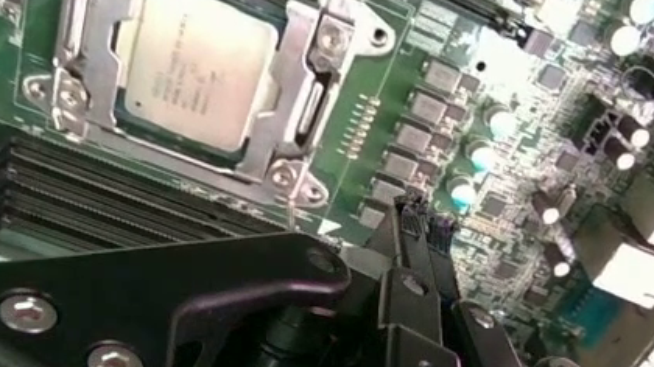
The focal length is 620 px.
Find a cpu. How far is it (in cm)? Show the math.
Pixel: (198, 61)
Edges: (174, 132), (218, 1)
Span in the image = √((218 - 174)² + (132 - 1)²) = 138 px
Actual span ≈ 4.2 cm
Distance = focal length × actual span / span in the image = 620 × 4.2 / 138 = 18.9 cm
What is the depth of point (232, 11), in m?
0.175
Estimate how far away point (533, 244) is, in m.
0.220
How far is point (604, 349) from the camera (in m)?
0.218
